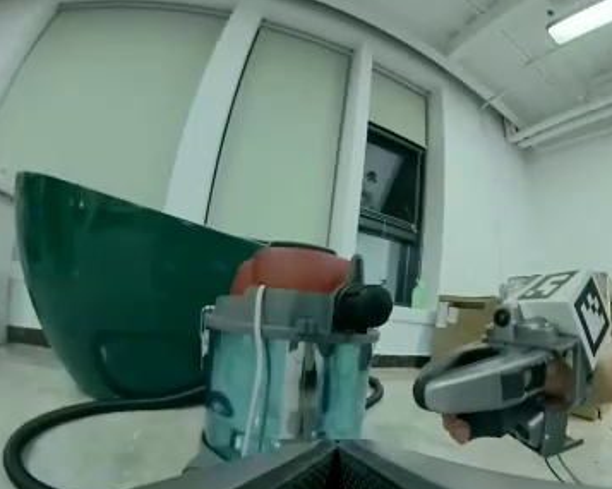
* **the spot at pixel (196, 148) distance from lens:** 4.8 ft.
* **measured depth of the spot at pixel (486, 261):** 6.6 ft.
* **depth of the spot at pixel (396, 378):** 4.3 ft.
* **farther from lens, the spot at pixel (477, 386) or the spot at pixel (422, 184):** The spot at pixel (422, 184).
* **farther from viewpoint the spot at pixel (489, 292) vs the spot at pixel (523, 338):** The spot at pixel (489, 292).
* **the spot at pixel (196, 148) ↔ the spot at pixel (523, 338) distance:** 5.4 ft.
